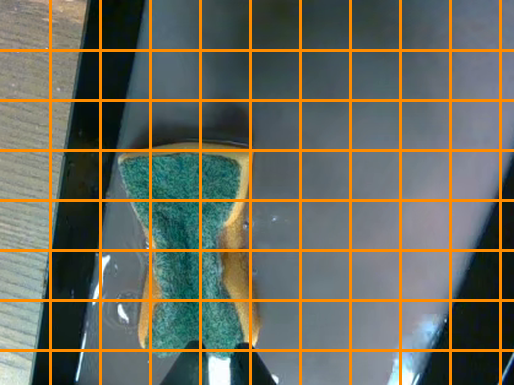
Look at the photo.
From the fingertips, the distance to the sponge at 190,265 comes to 7 cm.
